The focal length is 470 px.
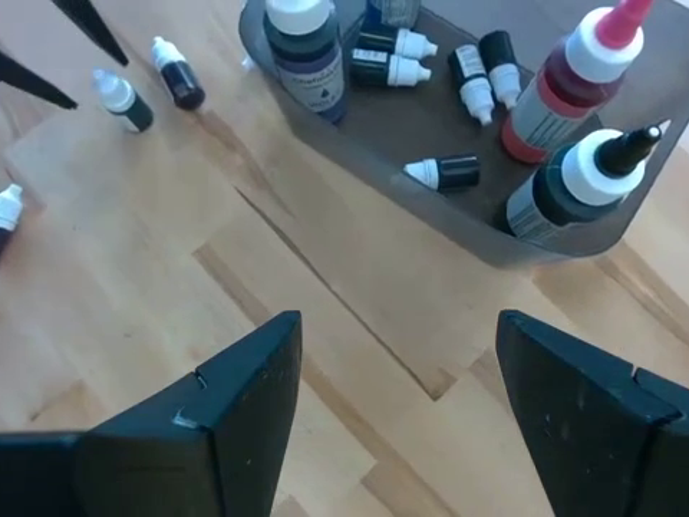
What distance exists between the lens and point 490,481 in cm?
24.5

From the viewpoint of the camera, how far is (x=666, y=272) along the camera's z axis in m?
0.266

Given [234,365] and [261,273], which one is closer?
[234,365]

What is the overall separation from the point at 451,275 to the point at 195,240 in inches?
5.96

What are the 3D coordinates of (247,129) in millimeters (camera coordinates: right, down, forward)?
(-60, -80, 294)

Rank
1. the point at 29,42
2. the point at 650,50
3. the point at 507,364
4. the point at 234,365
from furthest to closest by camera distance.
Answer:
the point at 29,42 → the point at 650,50 → the point at 507,364 → the point at 234,365

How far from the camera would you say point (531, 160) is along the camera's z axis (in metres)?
0.269

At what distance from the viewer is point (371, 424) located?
9.99 inches

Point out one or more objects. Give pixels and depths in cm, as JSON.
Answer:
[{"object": "tub", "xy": [484, 231], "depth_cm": 21.9}]

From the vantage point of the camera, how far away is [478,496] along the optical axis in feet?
0.799

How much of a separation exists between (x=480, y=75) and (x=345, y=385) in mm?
202

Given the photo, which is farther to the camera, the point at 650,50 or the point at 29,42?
the point at 29,42

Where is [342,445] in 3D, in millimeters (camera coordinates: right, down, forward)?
(-1, 101, 252)

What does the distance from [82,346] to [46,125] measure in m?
0.142

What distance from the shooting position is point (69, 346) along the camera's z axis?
269mm

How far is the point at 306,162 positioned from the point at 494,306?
0.141 m

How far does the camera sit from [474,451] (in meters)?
0.249

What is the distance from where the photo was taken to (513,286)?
0.267 m
